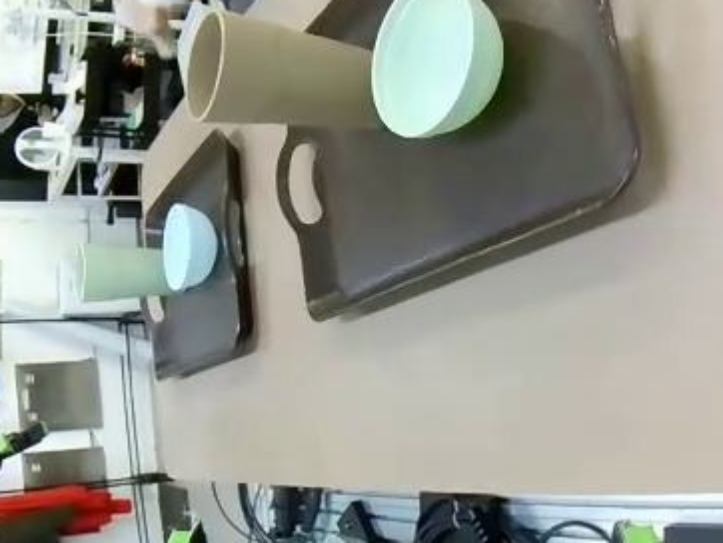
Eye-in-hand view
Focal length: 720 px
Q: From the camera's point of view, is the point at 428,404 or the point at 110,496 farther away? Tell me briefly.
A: The point at 110,496.
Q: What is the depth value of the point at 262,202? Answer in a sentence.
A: The depth is 33.1 inches.
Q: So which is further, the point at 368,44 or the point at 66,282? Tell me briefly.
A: The point at 66,282.
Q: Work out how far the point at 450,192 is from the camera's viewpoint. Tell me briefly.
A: Roughly 21.2 inches.
